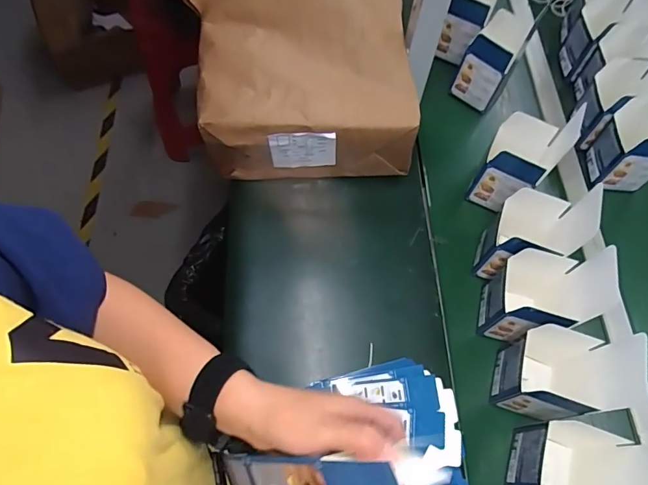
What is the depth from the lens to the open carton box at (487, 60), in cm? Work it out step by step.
Edge pixels: (531, 12), (474, 108)
Actual size across the line of sight: about 19.9 cm
Size in pixels = sqrt((531 - 474)^2 + (108 - 12)^2) = 112 px
Focal length: about 430 px
Distance = focal length * actual size / size in pixels = 430 * 19.9 / 112 = 76.4 cm
